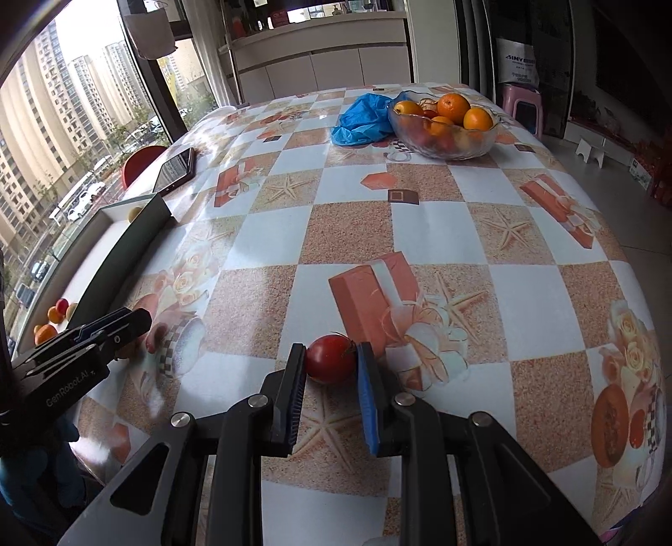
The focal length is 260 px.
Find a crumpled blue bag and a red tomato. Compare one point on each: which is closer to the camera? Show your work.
Crumpled blue bag: pixel (361, 120), depth ~ 25.8 cm
Red tomato: pixel (330, 359), depth ~ 10.6 cm
Comparison: 10.6 < 25.8
Answer: red tomato
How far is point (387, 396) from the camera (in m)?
0.078
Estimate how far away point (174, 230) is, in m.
0.238
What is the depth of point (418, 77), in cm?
103.3
